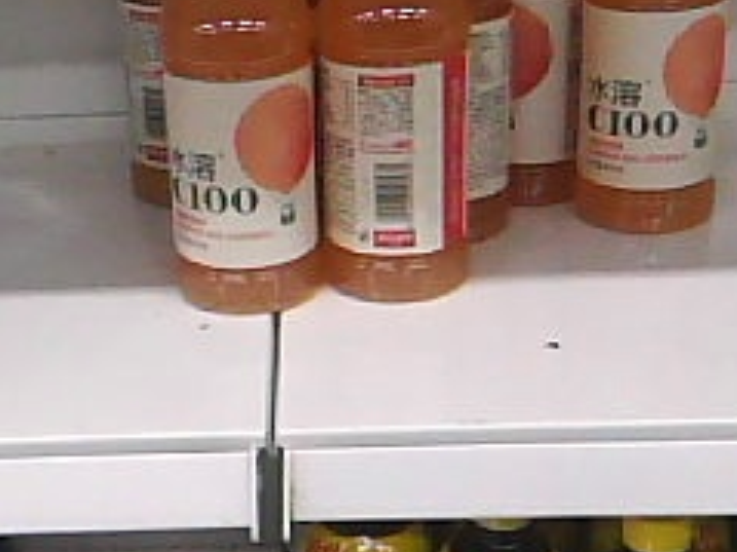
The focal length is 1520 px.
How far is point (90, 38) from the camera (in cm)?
84.0
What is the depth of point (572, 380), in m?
0.584
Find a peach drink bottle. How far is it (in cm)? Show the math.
Position in the image: (396, 16)
Opposite edges: (322, 55), (467, 55)
Span in the image = 467 − 322 = 145 px
Physical span ≈ 5.8 cm
Depth = focal length × physical span / span in the image = 1520 × 5.8 / 145 = 60.8 cm
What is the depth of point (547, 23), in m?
0.699
